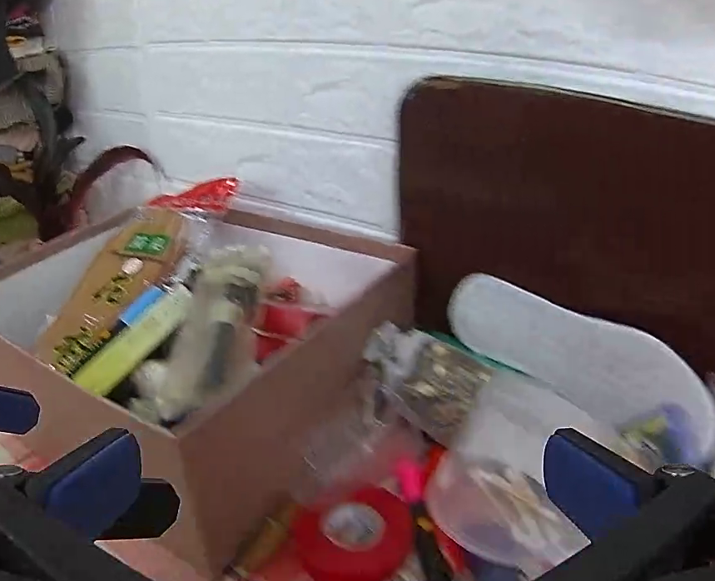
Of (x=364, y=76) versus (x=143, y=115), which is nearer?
(x=364, y=76)

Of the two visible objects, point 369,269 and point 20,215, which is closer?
point 369,269

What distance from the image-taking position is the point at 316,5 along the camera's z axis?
1.523ft

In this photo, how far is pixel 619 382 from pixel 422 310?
17.8cm

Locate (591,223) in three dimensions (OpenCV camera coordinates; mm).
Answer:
(154, -44, 388)

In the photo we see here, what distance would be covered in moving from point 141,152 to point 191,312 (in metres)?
0.342

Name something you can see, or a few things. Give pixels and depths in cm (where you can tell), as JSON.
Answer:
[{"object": "red tape roll", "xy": [355, 536], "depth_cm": 35.6}, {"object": "clear plastic tub", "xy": [504, 494]}]

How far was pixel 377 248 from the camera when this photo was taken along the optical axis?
50.0cm

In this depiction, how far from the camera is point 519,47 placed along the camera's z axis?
387mm

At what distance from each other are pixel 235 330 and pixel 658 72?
0.314 metres

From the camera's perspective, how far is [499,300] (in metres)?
0.446

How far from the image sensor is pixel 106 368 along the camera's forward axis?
0.381 meters

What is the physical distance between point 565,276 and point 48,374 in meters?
0.344

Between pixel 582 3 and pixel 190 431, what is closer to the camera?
pixel 190 431

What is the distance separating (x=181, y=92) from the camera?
597 mm

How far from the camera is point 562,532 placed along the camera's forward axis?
34.3 centimetres

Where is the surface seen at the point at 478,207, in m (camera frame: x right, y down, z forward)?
(0.086, -0.059, 0.438)

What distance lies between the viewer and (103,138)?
71.0cm
